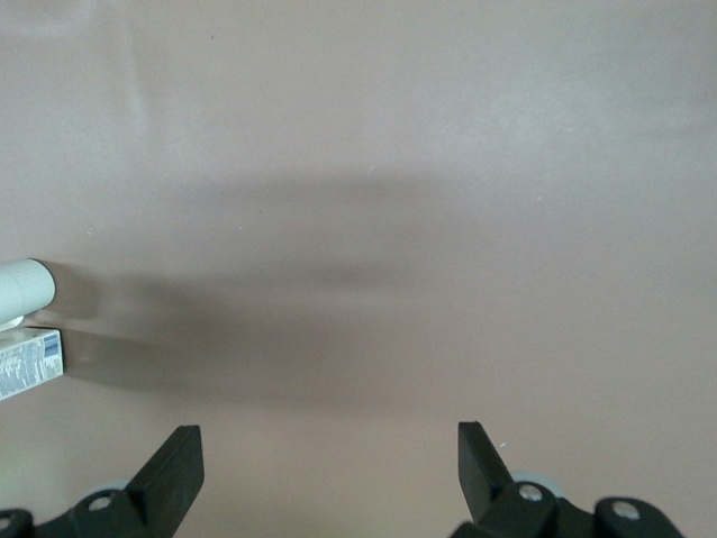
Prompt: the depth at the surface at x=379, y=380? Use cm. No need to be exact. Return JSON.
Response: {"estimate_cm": 58}

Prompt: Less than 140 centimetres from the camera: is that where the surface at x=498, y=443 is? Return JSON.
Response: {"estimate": true}

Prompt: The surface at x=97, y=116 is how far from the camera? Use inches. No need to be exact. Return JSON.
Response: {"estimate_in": 22}

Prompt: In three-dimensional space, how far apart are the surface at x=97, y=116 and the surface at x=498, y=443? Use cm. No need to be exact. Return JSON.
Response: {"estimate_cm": 67}

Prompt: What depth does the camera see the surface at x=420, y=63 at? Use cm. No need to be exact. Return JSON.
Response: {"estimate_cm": 47}

